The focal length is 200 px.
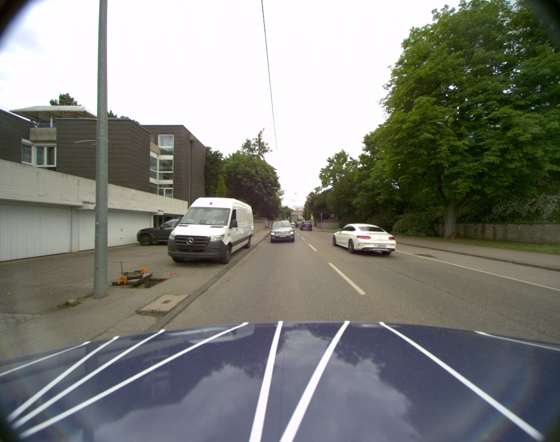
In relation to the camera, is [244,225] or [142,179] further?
[142,179]

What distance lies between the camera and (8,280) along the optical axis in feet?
17.8

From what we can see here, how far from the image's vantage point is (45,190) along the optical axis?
25.1 ft

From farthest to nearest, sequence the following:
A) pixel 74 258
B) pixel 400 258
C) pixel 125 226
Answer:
pixel 125 226, pixel 74 258, pixel 400 258

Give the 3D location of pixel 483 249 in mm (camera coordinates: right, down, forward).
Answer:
(11738, 1503, 11401)

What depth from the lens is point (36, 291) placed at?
4.63m

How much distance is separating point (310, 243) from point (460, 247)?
9.25m

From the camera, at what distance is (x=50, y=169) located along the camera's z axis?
50.6ft

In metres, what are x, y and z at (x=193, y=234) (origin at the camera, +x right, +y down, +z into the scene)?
(-2.84, 0.38, 6.36)

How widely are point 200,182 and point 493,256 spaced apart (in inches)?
954

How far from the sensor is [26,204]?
7107 mm

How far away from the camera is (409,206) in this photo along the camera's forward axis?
92.1ft

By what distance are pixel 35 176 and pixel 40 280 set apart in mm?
4617

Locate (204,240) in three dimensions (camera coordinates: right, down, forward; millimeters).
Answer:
(-2433, 564, 6261)

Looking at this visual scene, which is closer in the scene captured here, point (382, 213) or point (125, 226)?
point (125, 226)

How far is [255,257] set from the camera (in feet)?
30.5

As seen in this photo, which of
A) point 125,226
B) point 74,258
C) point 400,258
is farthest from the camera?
point 125,226

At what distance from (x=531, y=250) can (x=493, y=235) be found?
431cm

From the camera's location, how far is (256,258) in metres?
9.04

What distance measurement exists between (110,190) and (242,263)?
865 centimetres

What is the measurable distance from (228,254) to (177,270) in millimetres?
1721

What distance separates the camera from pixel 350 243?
29.9 ft

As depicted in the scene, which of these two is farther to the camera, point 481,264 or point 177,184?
point 177,184
